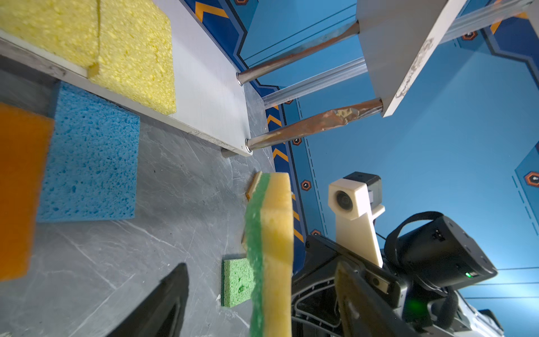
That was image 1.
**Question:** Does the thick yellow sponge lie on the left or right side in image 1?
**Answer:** left

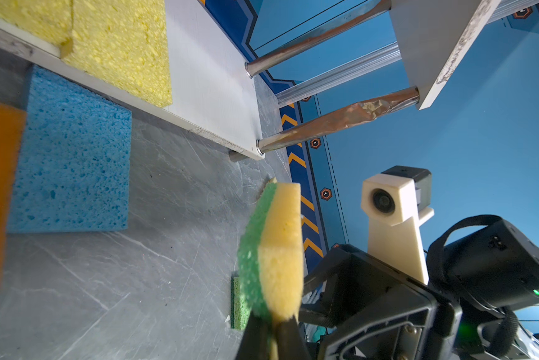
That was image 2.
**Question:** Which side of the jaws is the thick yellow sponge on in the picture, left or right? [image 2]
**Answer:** left

